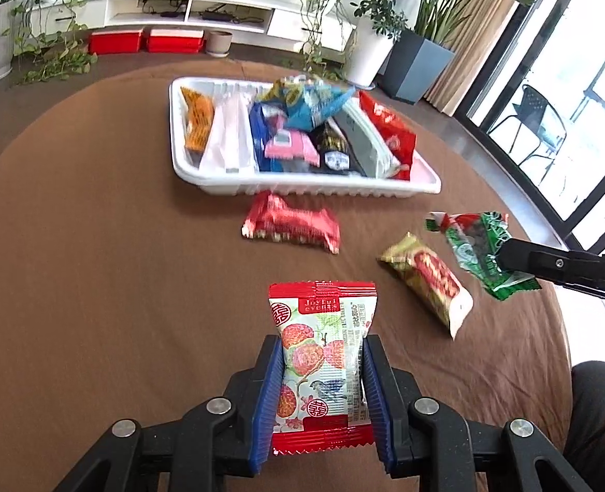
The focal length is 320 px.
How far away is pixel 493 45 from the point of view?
1.81 metres

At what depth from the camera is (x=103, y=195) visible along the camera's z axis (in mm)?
209

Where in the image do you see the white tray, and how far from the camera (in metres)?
[311, 186], 0.270 metres

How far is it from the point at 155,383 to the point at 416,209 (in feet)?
0.94

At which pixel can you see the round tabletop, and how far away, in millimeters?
(99, 269), 171 millimeters

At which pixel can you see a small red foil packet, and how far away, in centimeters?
(293, 225), 23.2 centimeters

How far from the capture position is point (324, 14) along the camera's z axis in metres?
1.55

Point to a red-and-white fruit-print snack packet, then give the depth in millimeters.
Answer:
(321, 362), 108 millimeters

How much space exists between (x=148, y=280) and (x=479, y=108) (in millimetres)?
2917

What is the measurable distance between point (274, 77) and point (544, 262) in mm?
450

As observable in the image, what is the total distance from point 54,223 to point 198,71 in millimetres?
324

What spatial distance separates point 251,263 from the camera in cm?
21.2

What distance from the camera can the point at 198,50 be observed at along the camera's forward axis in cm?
165.1

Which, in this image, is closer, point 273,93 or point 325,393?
point 325,393

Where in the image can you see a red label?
(428, 277)

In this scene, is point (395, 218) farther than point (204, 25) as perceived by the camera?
No

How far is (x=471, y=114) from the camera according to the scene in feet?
7.60

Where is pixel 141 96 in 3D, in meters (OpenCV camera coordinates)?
(-0.194, -0.180, 0.318)

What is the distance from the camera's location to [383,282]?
23.7 centimetres

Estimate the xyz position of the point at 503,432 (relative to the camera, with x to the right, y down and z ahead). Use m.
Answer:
(0.051, 0.047, 0.059)

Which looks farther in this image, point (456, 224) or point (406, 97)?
point (406, 97)

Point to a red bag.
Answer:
[391,131]

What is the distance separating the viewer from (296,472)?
0.13m
